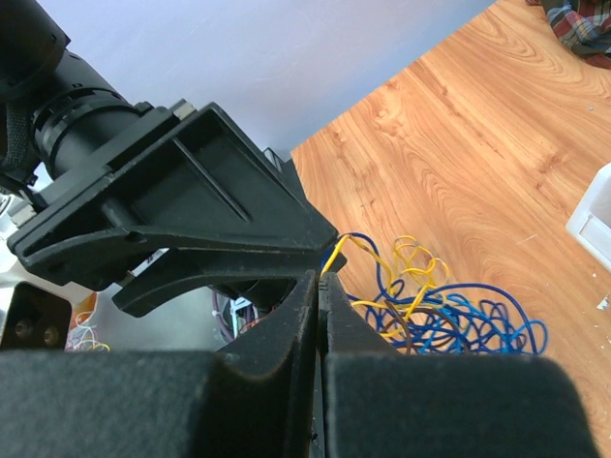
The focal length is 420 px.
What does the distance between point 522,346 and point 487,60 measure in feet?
1.356

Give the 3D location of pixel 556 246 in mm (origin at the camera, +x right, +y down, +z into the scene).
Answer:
(246, 17, 388)

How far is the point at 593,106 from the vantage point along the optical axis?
440mm

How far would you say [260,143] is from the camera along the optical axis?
0.773 m

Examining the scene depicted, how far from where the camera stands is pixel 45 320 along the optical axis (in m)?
0.218

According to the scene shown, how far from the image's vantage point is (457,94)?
574 mm

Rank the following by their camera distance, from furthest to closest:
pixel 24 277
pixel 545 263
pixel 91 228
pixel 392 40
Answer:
pixel 392 40
pixel 545 263
pixel 24 277
pixel 91 228

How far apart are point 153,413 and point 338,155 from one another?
0.642 metres

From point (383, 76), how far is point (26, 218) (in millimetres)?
653

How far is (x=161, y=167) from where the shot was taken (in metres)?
0.182

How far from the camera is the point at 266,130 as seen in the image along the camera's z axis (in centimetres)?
75.5

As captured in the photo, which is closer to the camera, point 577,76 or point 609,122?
point 609,122

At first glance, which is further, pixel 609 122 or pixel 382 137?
pixel 382 137

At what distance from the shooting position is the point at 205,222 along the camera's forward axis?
17.7cm

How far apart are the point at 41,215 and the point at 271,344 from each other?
13.4 centimetres

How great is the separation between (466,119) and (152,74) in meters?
0.469

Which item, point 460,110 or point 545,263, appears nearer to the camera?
point 545,263

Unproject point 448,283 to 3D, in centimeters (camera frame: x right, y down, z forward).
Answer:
(15.5, 5.8, 43.7)

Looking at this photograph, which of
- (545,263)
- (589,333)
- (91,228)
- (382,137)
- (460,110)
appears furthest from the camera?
(382,137)

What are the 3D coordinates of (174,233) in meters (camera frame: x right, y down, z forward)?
(-0.051, 0.002, 0.170)

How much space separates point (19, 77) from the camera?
0.647 feet

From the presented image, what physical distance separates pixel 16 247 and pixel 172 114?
0.080 metres

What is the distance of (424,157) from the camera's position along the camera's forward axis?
54.9 cm
